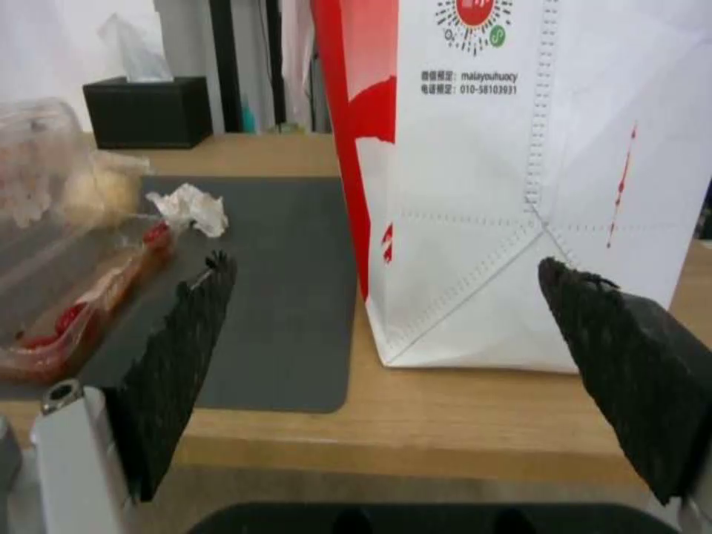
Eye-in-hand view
**Could you estimate how far the bag at 519,186 is from the camera?**
It's about 0.23 m away.

**If you measured straight from the bag at 519,186 to pixel 615,193 with a ruler, what would you get?**
Close to 0.06 m.

**Could you estimate how far pixel 189,202 is from the camera?**
0.45 m or so.

**How far is pixel 615,193 from where the picture was taken?**
Somewhere near 0.22 m.

**Depth estimate for pixel 322,311, please.**
It's about 0.34 m away.

**Could you tell me how far apart pixel 189,202 and pixel 308,457 really are?**
It's about 0.31 m.

**How far does pixel 322,311 sit from pixel 500,235?**
I get 0.17 m.

**I want to know how far pixel 654,171 is from the camera.**
0.22 m.

